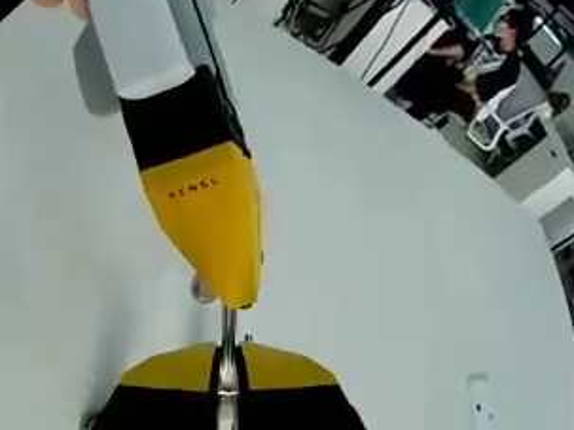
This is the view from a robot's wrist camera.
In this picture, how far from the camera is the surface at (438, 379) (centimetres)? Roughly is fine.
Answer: 37 cm
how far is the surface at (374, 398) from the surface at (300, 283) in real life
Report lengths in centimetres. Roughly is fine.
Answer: 12 cm
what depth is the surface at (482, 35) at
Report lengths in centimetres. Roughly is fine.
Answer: 156 cm
